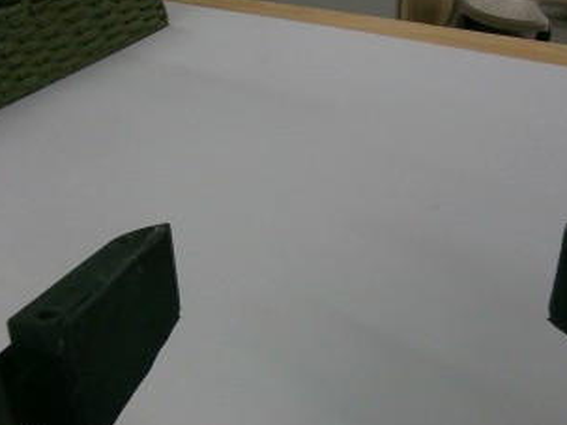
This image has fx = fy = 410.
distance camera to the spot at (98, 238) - 27 centimetres
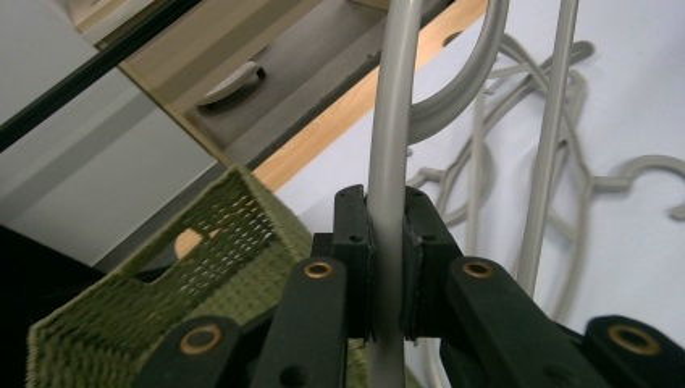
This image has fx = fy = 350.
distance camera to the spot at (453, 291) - 7 centimetres
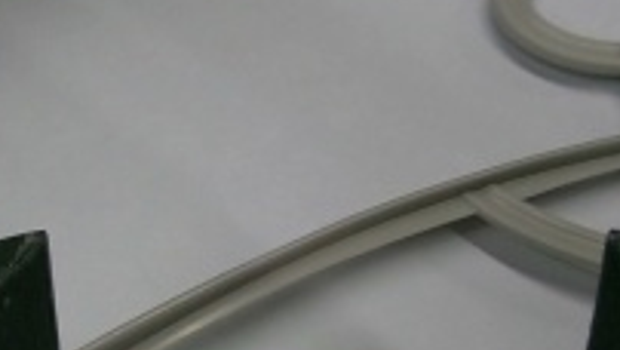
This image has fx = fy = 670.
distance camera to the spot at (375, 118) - 19 centimetres
